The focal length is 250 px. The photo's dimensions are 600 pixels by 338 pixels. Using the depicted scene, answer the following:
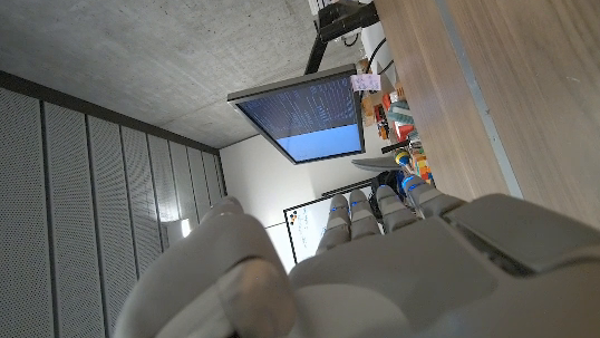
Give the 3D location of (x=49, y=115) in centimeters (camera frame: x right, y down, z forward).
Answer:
(-140.9, -27.6, 148.6)

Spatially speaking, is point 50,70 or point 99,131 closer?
point 50,70

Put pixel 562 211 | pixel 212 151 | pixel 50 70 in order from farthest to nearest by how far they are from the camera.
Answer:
pixel 212 151, pixel 50 70, pixel 562 211

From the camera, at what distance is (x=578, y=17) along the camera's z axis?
0.127m

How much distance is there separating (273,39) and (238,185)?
63.88 inches

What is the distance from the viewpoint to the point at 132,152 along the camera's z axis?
1.888 meters

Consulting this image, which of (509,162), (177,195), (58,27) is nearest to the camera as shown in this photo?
(509,162)

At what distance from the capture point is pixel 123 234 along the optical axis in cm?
167.5

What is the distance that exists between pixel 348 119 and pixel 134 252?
65.54 inches

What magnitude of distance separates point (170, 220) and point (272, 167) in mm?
1051

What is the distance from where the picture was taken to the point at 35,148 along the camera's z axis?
1389 mm

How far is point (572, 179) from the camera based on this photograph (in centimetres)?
15.6

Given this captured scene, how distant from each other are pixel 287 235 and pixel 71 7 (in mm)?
1878

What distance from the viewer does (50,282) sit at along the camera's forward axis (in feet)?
4.254

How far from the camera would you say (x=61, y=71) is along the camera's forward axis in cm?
142.0

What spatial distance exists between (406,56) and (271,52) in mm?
1286

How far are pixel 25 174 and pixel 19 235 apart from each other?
0.924 feet

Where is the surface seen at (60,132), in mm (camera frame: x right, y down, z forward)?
(-1374, -193, 1511)

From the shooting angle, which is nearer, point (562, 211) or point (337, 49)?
point (562, 211)

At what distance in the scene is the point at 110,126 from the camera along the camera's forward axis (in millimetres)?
1791

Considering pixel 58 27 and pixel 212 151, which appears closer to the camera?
pixel 58 27

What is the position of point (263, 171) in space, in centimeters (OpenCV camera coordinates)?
(-38.2, 2.4, 268.3)

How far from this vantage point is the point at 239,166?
2774mm
